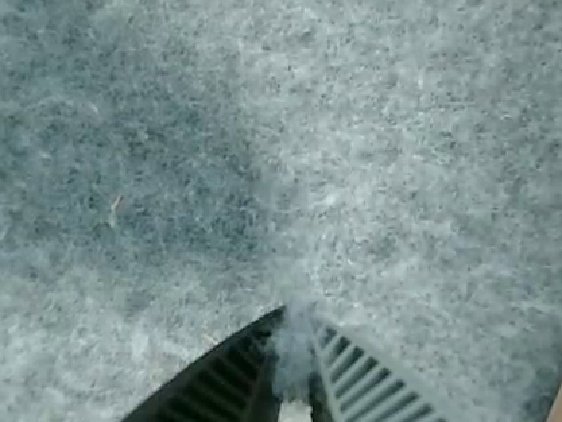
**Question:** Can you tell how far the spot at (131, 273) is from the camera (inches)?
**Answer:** 6.0

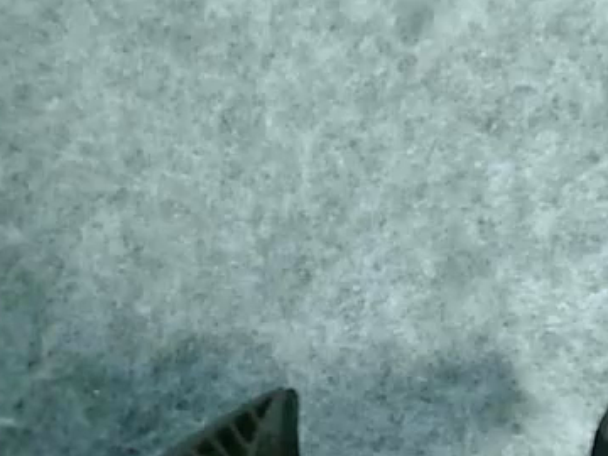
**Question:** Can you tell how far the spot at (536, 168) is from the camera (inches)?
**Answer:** 6.0

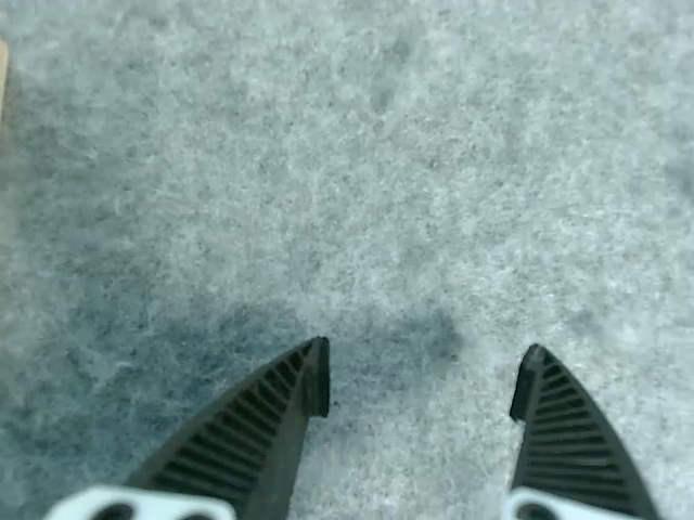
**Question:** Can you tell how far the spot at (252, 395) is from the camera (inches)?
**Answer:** 4.0

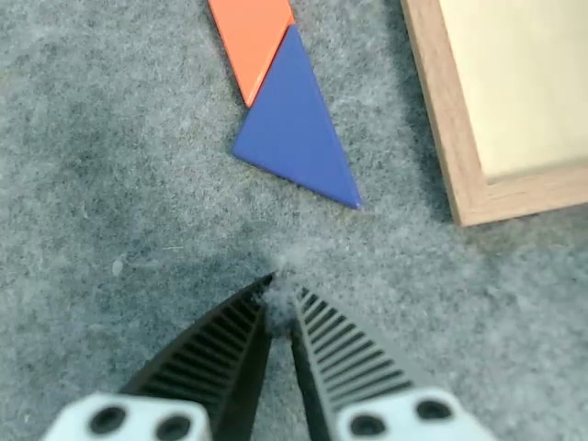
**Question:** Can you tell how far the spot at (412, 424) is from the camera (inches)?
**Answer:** 2.7

